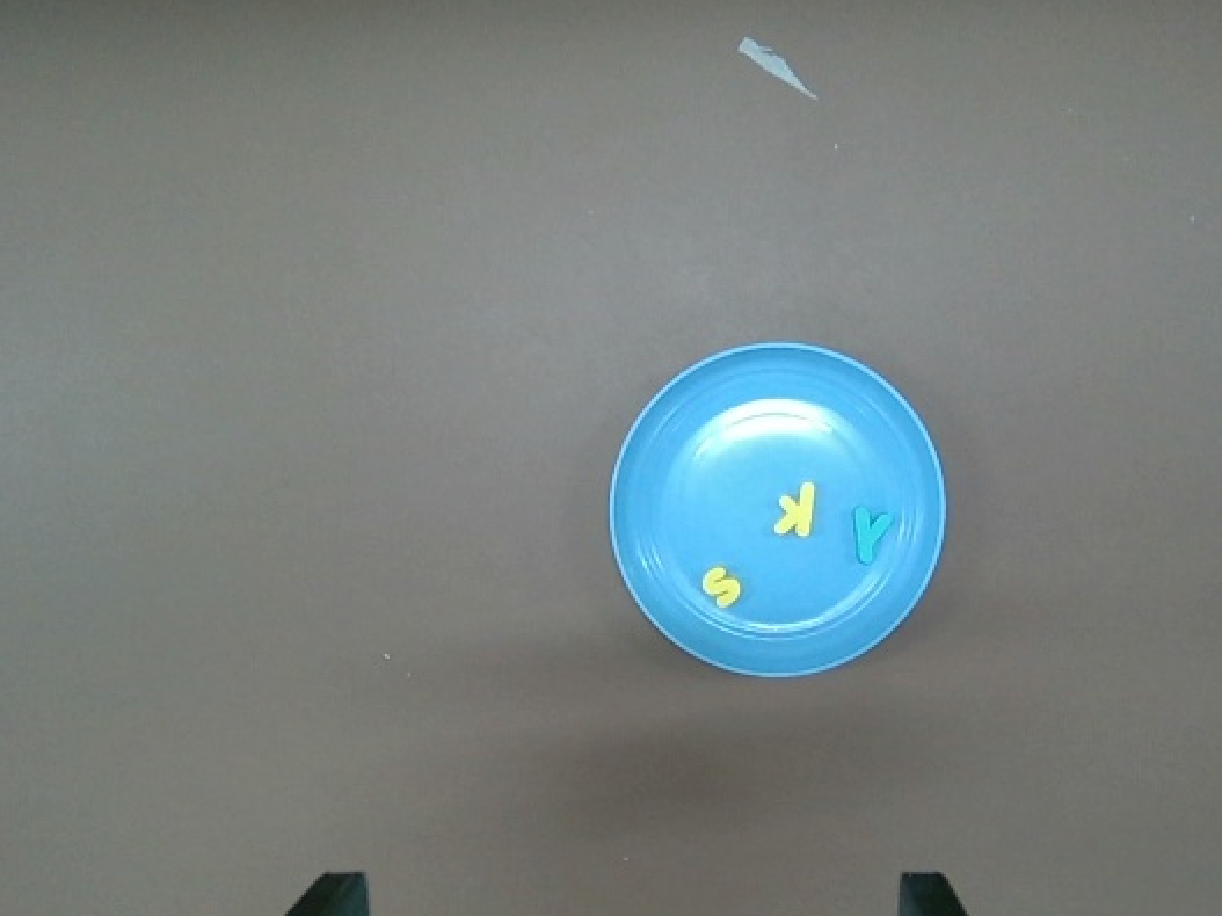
With the gripper opened to 8 cm, will the blue plate at 775,497 fit between the fingers?
=> No
